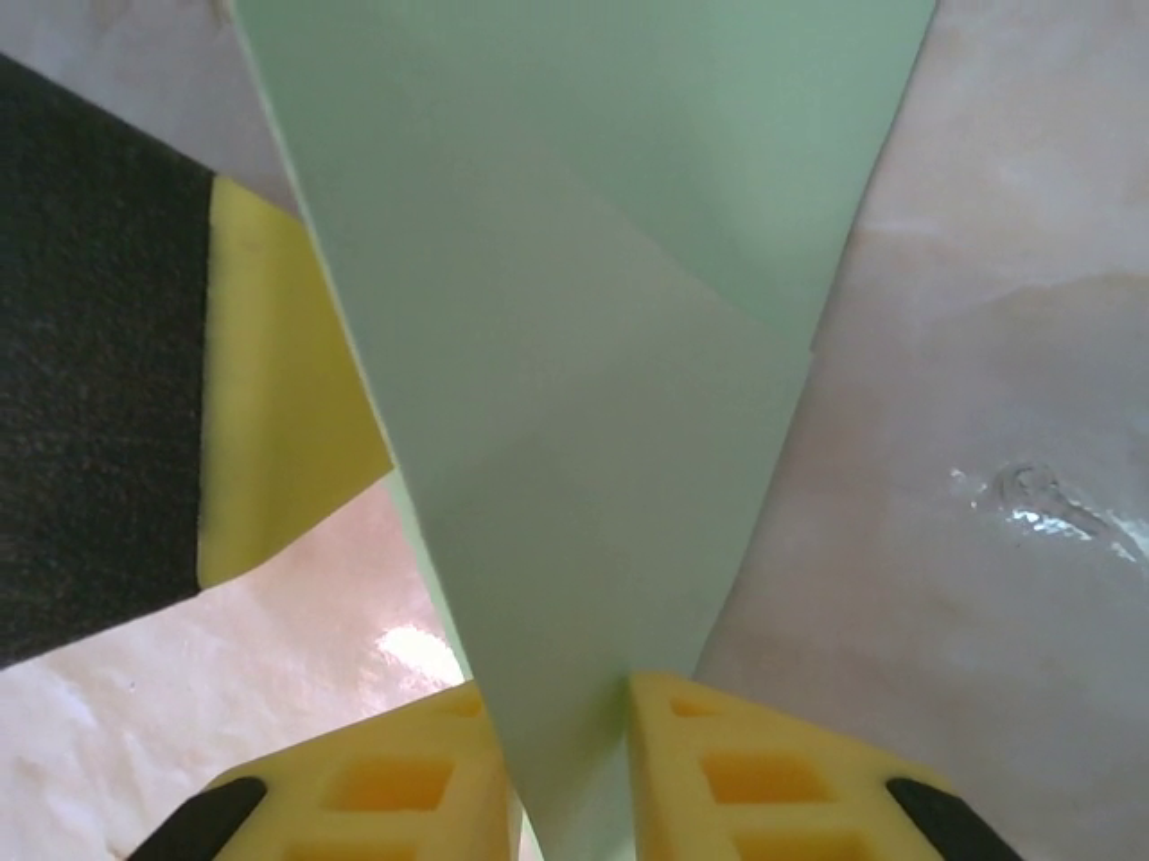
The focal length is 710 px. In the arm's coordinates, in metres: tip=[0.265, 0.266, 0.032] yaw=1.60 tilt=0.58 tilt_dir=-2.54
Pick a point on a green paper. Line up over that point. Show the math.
Green paper: pixel (665, 413)
Where the gripper would land: (580, 704)
Offset right in the image ≈ 0.010 m
Offset up in the image ≈ 0.039 m
Image right, in the arm's axes = (cos(yaw), sin(yaw)) = (cos(1.60), sin(1.60)) = (-0.029, 1.000)
Image up, in the arm's axes = (-sin(yaw), cos(yaw)) = (-1.000, -0.029)
Move = offset right × image right + offset up × image up = 0.010 × (-0.029, 1.000) + 0.039 × (-1.000, -0.029) = (-0.039, 0.009) m
Target = tip + move = (0.265, 0.266) + (-0.039, 0.009) = (0.226, 0.275) m
Distance to move = √((-0.039)² + 0.009²) = 0.040 m
Already lined up (within 0.02 m)? 0.040 ≥ 0.02, so no
